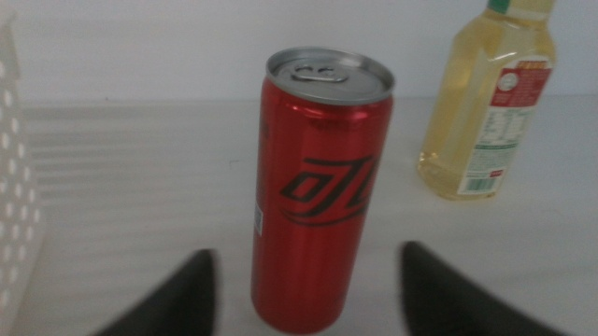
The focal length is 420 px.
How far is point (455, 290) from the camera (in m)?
0.087
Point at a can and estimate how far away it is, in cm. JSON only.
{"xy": [318, 187], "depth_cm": 17.5}
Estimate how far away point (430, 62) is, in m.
0.496
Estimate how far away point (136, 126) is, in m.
0.415
